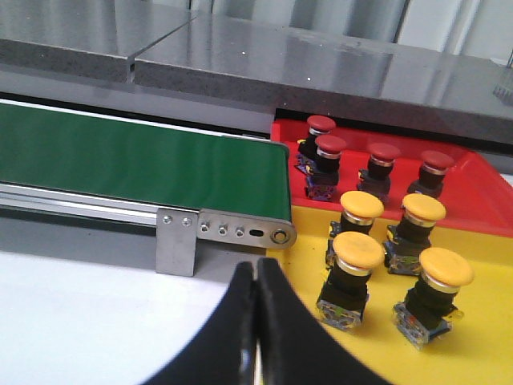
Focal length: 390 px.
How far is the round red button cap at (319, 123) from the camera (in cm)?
52.5
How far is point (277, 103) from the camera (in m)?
0.597
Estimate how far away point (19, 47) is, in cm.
57.5
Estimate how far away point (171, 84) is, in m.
0.591
